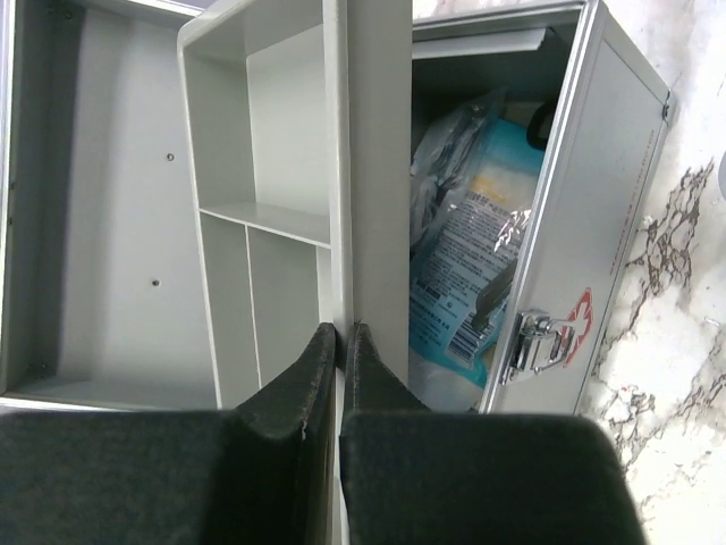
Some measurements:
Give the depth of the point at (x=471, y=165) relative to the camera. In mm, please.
276 mm
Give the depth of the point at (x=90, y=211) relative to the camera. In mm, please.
292 mm
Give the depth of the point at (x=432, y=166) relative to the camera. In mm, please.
291 mm
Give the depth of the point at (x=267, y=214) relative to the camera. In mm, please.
207 mm
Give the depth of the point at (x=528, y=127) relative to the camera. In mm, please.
267 mm
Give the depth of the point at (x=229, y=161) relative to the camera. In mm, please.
239 mm
